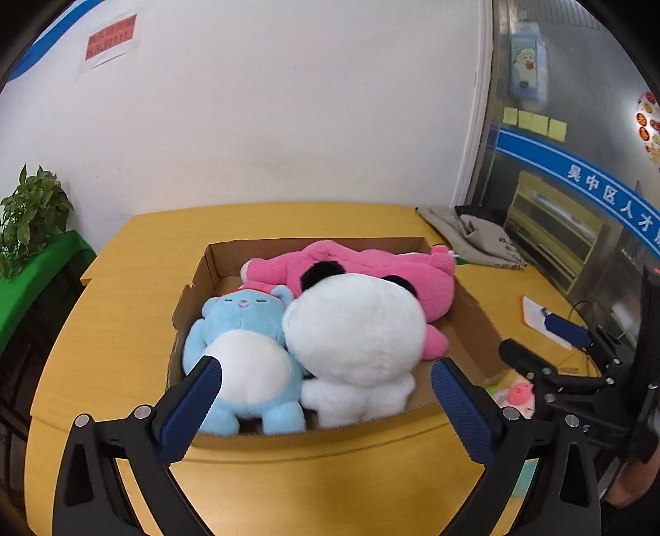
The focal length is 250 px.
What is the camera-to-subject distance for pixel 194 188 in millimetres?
747

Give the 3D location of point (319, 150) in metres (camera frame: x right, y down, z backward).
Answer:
(-0.024, -0.447, -0.768)

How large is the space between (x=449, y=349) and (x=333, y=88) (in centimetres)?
79.8

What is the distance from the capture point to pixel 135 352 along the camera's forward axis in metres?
0.32

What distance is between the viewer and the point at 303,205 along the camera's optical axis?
83.6cm

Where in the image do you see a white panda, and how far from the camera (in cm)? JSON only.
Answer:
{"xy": [354, 334], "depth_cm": 23.4}

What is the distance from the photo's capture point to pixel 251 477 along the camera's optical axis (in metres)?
0.22

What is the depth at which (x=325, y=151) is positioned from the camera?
30.45 inches

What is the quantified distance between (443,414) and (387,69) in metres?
0.96

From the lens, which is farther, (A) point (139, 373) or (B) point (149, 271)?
(B) point (149, 271)

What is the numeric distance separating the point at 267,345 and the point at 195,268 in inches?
13.95

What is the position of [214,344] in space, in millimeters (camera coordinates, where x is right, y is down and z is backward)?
(-122, 65, -252)

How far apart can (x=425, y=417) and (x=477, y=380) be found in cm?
12.4

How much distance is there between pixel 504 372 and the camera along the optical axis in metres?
0.27

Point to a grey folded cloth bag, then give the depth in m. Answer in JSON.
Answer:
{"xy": [474, 235], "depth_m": 0.654}

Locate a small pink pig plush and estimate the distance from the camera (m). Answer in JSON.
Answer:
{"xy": [519, 391], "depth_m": 0.226}

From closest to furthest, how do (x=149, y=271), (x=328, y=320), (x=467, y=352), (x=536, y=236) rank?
(x=328, y=320) → (x=467, y=352) → (x=149, y=271) → (x=536, y=236)

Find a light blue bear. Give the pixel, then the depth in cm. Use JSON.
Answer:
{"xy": [243, 346], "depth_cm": 25.0}

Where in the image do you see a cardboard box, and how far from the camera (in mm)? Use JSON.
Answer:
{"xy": [474, 317], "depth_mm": 377}

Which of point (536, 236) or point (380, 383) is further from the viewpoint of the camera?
point (536, 236)

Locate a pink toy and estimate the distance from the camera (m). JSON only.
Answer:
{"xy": [371, 264], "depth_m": 0.393}

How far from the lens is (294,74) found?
1.912 ft

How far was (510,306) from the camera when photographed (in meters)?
0.51
